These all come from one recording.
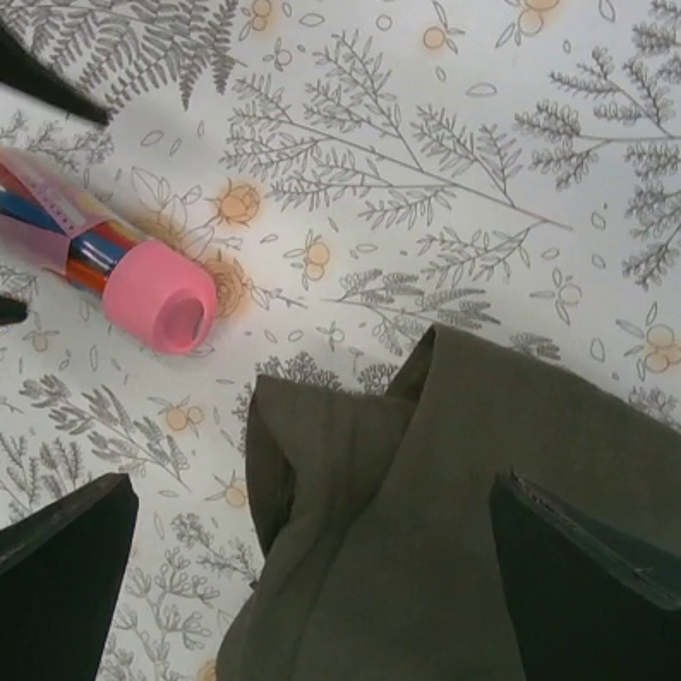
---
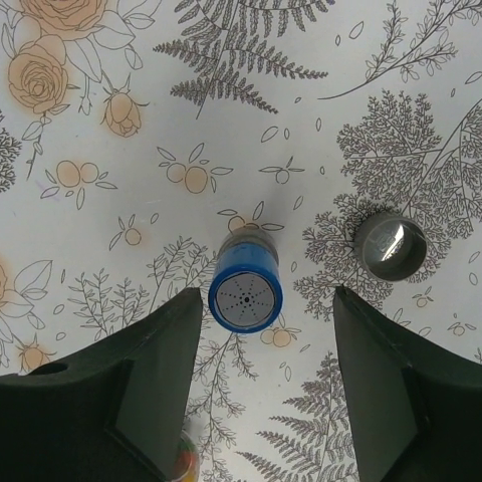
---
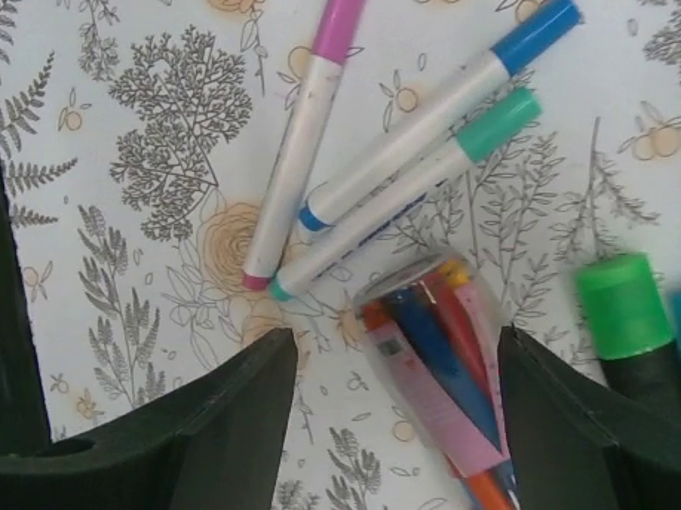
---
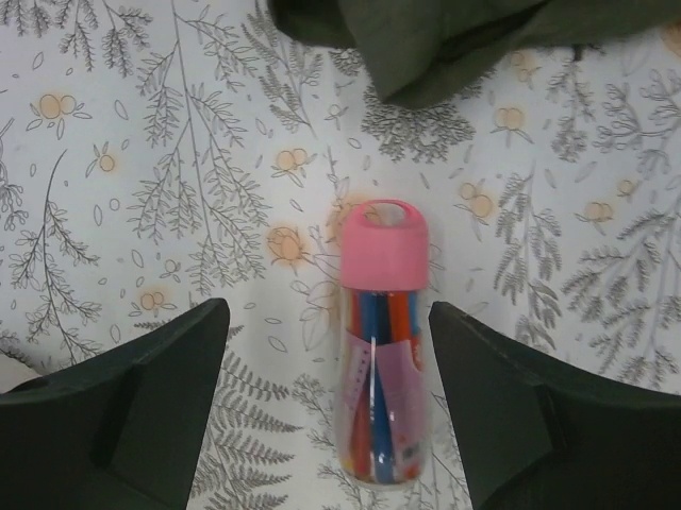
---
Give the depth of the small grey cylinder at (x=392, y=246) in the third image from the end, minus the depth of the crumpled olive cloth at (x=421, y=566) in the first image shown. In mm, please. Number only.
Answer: -60
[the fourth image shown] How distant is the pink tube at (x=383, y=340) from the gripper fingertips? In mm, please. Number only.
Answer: 50
